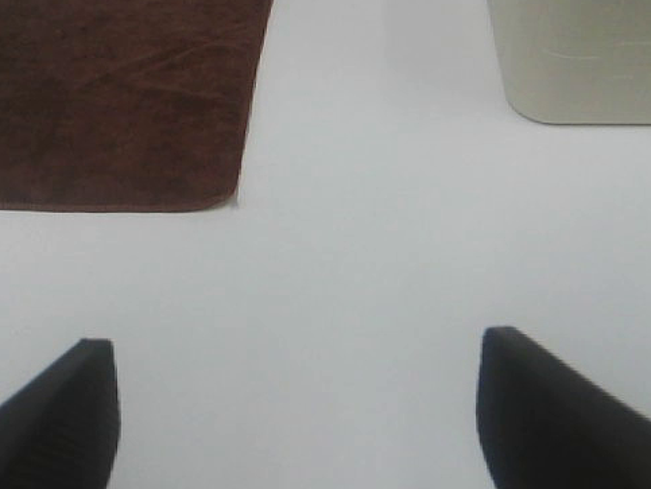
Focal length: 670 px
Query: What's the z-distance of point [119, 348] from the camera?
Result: Somewhere near 38.5 cm.
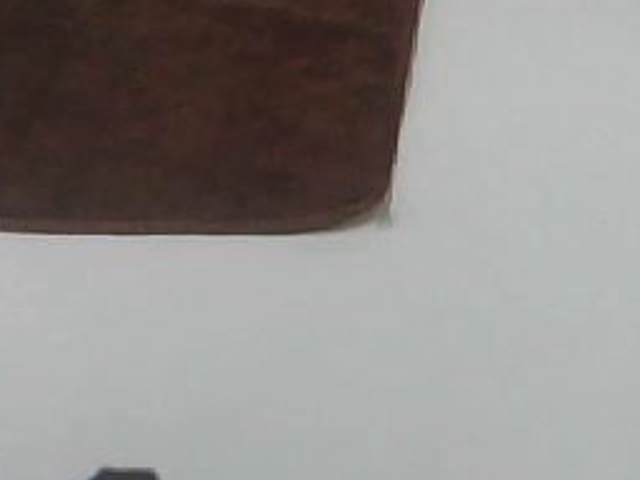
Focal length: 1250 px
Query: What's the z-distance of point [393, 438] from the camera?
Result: Somewhere near 39.5 cm.
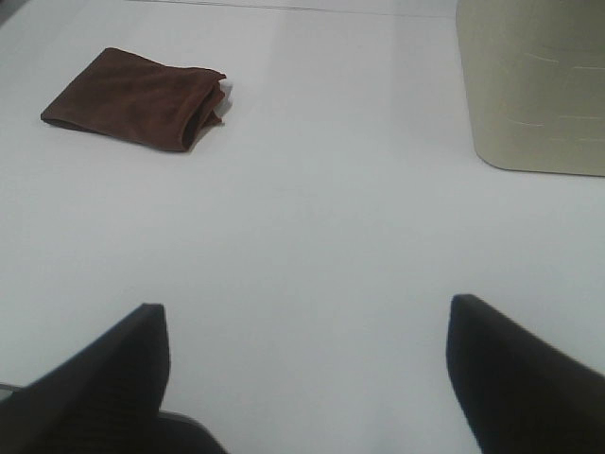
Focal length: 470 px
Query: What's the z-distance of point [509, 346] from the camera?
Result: Somewhere near 9.1 cm.
